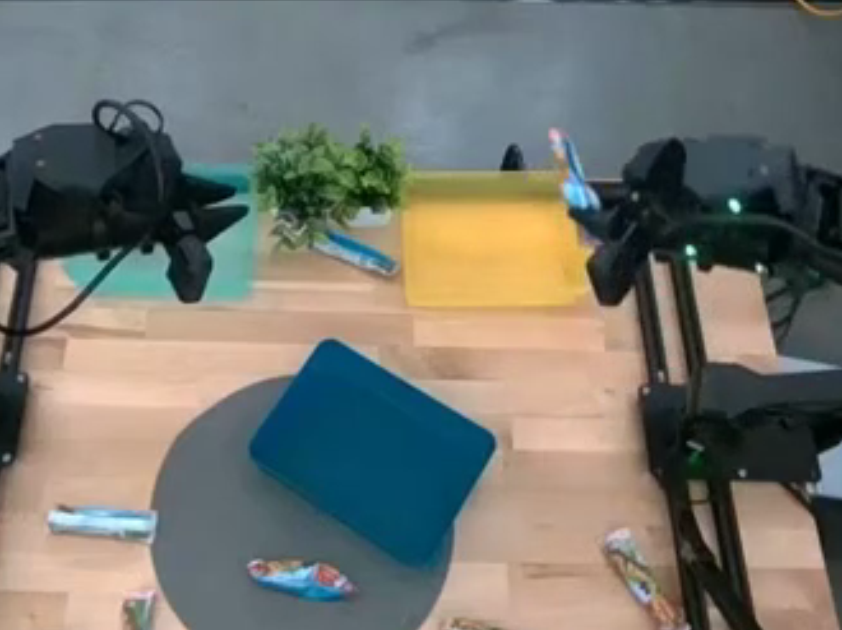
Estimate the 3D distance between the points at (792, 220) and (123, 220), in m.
0.532
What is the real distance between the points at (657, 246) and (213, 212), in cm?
40.0
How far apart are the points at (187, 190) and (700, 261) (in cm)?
46.3
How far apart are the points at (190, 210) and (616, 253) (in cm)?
37.4
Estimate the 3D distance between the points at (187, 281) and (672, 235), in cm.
42.1
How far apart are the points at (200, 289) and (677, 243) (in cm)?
41.6
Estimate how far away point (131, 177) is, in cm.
67.4
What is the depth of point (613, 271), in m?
0.703
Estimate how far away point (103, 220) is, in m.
0.682
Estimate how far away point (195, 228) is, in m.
0.709
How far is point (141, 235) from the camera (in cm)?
70.8
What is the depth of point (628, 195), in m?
0.682
